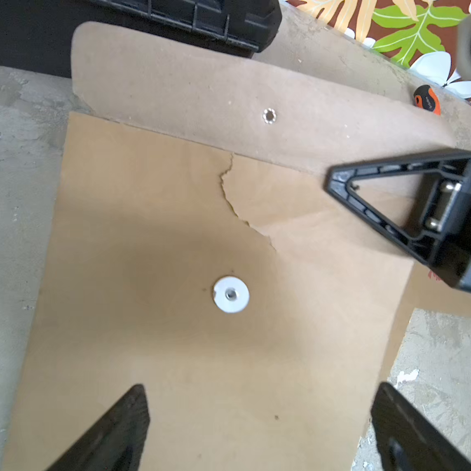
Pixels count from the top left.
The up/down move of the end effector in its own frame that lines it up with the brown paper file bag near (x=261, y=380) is 7 cm down.
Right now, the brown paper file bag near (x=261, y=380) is 10 cm from the gripper tips.
